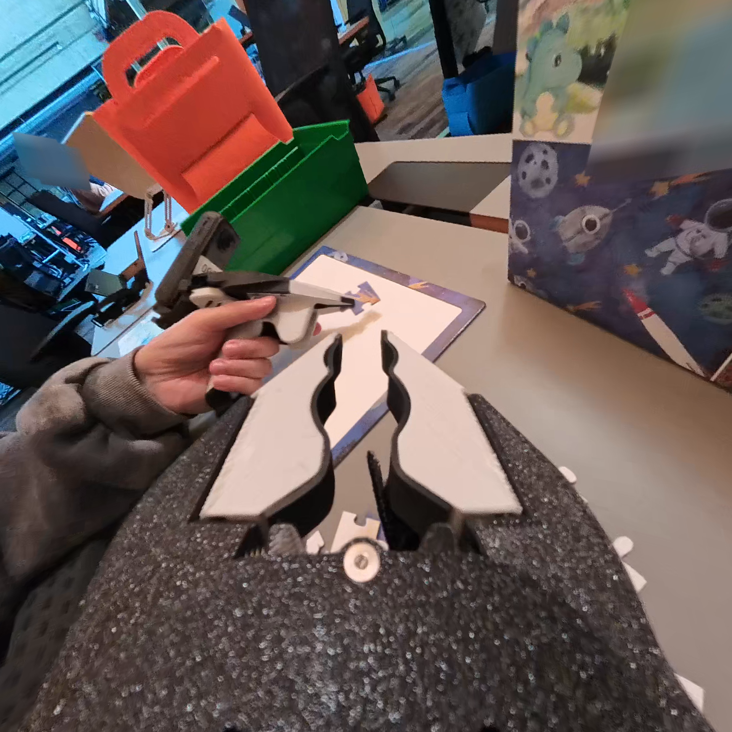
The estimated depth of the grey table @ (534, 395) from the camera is 0.211 m.
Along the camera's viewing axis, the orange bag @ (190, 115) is 0.558 m out.
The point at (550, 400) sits 0.204 m from the camera.
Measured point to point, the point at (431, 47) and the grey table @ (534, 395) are 5.219 m apart.
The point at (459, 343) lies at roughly 0.264 m from the camera.
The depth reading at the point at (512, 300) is 0.265 m.
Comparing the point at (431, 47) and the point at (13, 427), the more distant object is the point at (431, 47).
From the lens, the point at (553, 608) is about 0.046 m away.
